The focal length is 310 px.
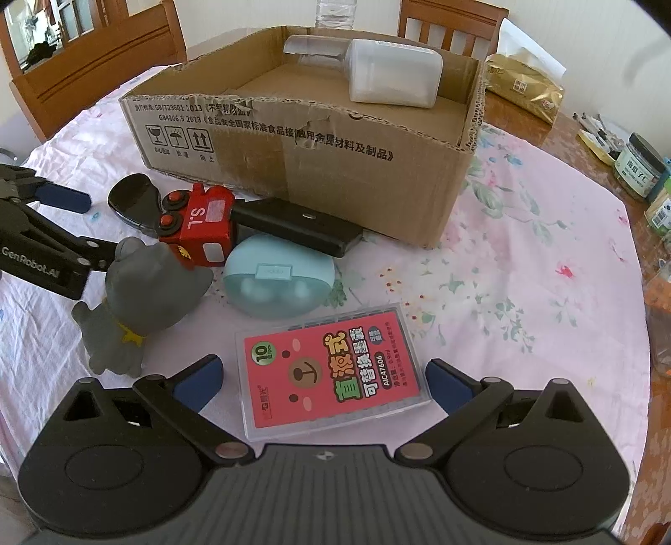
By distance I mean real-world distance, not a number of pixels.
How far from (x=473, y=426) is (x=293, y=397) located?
88 millimetres

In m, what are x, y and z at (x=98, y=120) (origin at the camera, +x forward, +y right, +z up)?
(0.301, -0.319, 0.236)

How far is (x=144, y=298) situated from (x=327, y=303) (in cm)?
9.5

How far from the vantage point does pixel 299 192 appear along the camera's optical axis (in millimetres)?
186

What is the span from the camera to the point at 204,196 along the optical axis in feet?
0.57

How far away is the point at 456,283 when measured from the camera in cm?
17.7

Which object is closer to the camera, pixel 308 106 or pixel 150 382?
pixel 150 382

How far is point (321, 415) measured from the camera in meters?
0.13

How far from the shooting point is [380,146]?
13.6 cm

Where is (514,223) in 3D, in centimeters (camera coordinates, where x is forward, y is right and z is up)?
(20.6, 14.5, 5.0)

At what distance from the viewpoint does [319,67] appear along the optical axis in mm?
298

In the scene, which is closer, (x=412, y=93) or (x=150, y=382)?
(x=150, y=382)

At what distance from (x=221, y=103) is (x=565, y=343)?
0.26 m

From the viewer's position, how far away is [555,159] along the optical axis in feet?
0.88

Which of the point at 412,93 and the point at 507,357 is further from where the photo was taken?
the point at 412,93

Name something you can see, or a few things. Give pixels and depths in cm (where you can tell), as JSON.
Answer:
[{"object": "pale blue case", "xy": [279, 280], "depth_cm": 15.2}, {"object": "red toy truck", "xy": [196, 232], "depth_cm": 15.9}, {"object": "black flat case", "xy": [293, 226], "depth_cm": 15.5}, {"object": "white bottle", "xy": [394, 78], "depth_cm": 23.5}, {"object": "red-labelled clear card box", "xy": [331, 373]}, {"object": "pink floral cloth", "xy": [524, 273], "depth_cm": 18.3}]

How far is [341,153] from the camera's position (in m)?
0.15

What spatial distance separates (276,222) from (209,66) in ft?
0.72
